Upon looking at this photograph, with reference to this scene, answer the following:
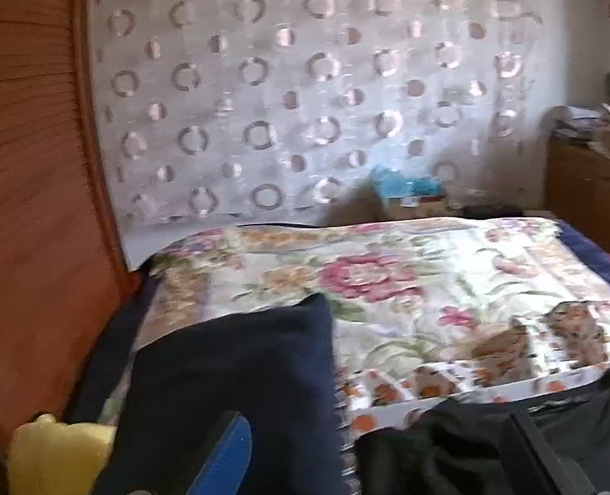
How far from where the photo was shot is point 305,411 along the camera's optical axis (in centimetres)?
22.1

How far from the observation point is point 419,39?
1738 mm

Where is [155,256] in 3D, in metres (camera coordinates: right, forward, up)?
(-0.486, 1.266, -0.013)

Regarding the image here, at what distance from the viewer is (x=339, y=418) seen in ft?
0.77

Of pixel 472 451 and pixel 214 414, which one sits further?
pixel 472 451

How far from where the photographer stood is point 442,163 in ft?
6.55

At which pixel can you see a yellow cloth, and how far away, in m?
[55,461], 0.330 m

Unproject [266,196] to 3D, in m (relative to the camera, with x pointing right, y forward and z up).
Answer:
(-0.194, 2.004, 0.251)

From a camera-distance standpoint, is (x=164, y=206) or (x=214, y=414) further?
(x=164, y=206)

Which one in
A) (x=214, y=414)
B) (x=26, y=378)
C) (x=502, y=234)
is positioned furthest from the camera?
(x=502, y=234)

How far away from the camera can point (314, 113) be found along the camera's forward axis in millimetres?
1872

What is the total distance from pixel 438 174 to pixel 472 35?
30.22 inches

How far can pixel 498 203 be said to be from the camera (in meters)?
2.06

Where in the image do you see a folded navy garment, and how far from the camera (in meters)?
[294, 466], 0.187 meters

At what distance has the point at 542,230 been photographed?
4.217ft

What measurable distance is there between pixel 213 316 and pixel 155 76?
1.36m

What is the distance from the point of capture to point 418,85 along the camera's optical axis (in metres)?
1.84

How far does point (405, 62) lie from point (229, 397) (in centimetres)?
191.0

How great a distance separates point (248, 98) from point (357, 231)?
0.91 metres
